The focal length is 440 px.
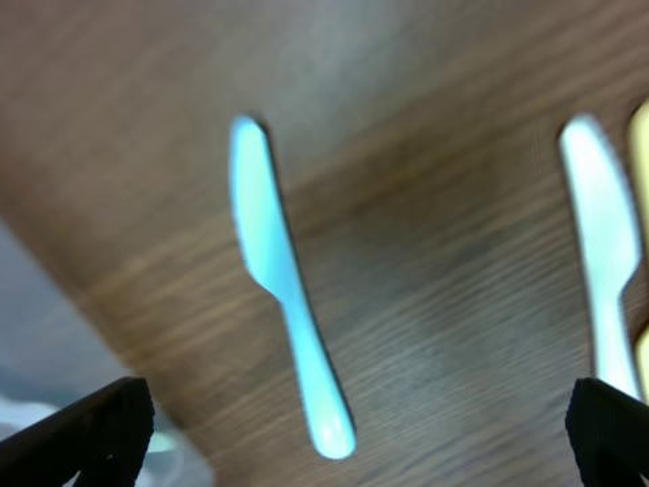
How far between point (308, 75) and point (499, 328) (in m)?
0.141

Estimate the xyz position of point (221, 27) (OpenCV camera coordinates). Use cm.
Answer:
(-4.0, -8.5, 17.4)

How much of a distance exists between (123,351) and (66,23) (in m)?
0.150

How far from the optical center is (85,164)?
19.8 cm

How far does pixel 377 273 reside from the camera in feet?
0.654

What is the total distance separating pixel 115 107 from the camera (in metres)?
0.189

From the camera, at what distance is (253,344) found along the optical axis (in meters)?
0.219

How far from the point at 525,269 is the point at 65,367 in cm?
23.5

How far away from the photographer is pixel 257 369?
224 mm

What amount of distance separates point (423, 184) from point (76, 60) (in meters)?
0.152

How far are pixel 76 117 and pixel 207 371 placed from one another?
0.434ft

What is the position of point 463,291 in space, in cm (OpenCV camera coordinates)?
(6.4, 2.2, 19.7)

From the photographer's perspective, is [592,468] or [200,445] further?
[200,445]

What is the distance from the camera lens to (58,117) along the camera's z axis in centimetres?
19.3

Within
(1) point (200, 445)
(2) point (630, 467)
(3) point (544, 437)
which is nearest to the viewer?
(2) point (630, 467)

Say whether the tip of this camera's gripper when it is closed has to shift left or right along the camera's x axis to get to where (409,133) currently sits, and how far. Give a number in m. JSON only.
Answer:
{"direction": "right", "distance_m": 0.029}

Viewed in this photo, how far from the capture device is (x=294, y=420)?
23.2cm

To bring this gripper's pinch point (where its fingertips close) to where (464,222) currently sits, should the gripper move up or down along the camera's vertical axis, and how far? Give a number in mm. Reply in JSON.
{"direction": "up", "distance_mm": 43}

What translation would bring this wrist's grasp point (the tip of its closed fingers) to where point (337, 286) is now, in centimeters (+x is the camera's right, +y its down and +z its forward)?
(0.0, -1.5, 10.9)

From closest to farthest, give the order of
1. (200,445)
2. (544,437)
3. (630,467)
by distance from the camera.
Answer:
(630,467) < (544,437) < (200,445)

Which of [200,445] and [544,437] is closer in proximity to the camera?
[544,437]

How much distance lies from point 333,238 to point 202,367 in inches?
3.83

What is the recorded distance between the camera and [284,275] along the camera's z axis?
20.4 cm

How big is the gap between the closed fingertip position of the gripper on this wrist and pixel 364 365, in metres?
0.125

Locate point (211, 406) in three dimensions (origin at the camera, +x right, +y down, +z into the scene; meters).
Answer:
(-0.059, 0.086, 0.234)

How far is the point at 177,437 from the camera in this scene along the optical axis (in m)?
0.239
